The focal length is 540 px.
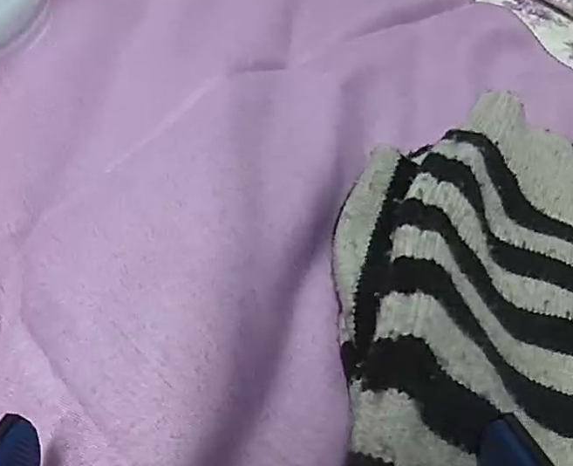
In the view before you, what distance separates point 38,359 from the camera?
0.134 meters

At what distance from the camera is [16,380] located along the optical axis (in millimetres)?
126

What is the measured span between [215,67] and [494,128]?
5.01 inches

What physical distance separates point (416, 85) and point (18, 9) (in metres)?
0.222

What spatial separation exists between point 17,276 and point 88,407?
52mm

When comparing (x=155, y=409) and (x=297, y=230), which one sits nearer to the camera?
(x=155, y=409)

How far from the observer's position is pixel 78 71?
23.4 centimetres

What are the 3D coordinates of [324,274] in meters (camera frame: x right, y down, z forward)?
(0.012, 0.013, 0.176)

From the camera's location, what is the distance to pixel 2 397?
122mm

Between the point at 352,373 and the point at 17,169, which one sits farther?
the point at 17,169

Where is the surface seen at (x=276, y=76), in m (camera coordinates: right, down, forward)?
(-0.004, -0.072, 0.241)

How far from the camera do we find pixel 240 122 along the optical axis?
20.7 centimetres

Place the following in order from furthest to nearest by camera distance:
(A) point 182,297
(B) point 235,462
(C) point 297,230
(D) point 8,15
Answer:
(D) point 8,15 → (C) point 297,230 → (A) point 182,297 → (B) point 235,462

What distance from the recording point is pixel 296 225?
183mm

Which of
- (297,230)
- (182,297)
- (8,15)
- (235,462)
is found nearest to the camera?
(235,462)

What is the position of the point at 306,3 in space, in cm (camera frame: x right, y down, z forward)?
(1.3, -13.8, 30.4)

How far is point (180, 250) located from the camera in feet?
0.533

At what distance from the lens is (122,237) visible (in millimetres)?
166

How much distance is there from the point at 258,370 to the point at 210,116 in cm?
10.4

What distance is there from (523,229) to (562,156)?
55 mm

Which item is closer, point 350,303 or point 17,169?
point 350,303

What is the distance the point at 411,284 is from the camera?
14.7cm

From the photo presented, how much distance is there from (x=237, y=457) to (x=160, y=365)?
0.032 metres
